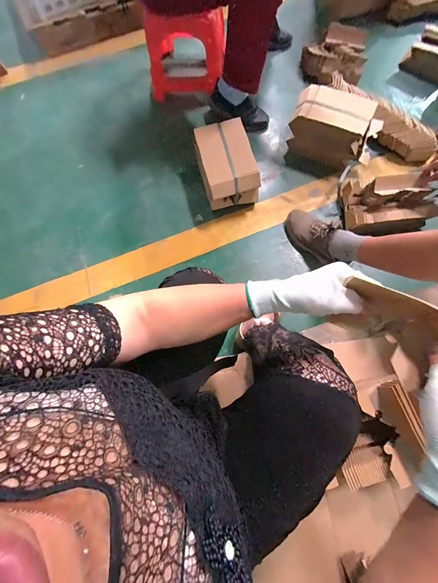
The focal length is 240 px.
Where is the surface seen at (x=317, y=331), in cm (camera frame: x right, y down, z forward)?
(25.4, 10.3, 61.9)

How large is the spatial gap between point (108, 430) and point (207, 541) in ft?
0.367

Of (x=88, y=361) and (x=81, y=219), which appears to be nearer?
(x=88, y=361)

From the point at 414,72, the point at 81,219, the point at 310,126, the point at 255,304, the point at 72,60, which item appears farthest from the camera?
the point at 72,60

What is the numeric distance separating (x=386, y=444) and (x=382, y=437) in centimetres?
1.2

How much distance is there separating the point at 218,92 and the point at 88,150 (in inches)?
22.67

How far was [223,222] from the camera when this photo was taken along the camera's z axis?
0.831m

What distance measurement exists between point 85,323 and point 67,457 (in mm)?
115

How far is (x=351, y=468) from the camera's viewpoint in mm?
446

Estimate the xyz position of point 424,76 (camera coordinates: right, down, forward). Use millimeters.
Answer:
(852, -890, 989)

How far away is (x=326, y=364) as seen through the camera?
12.49 inches

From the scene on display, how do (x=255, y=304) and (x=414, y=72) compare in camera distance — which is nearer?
(x=255, y=304)

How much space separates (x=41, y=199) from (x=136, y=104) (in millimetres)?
620

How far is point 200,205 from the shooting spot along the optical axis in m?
0.836

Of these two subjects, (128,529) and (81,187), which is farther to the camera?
(81,187)

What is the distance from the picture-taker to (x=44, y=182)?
88.1 centimetres

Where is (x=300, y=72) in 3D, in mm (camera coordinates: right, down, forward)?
(351, -942, 1025)

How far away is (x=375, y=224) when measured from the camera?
0.764 meters

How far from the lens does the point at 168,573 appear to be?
0.159 metres

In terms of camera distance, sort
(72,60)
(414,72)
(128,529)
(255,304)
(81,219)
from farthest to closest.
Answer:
1. (72,60)
2. (414,72)
3. (81,219)
4. (255,304)
5. (128,529)

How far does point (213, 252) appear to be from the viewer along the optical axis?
82.7cm

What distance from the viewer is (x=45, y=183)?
87.9 centimetres

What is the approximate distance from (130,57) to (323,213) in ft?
3.700
